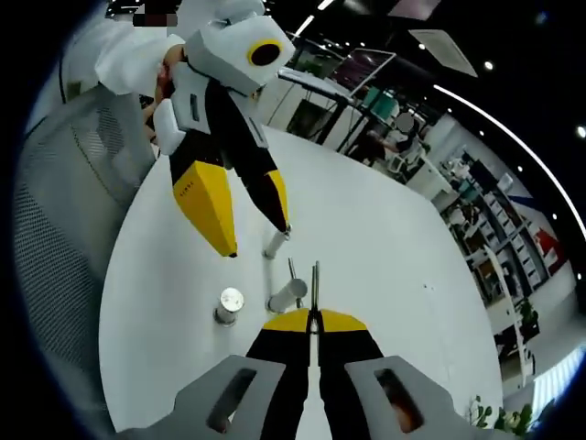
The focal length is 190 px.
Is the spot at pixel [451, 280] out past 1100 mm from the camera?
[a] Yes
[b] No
b
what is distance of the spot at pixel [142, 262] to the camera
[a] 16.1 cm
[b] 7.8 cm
a
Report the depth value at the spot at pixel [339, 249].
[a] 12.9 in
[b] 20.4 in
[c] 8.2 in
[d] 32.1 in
a
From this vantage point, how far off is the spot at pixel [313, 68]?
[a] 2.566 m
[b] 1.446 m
a
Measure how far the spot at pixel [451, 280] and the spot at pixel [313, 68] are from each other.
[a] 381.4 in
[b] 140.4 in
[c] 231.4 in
b
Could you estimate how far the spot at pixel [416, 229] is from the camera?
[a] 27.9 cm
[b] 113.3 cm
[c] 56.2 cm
c
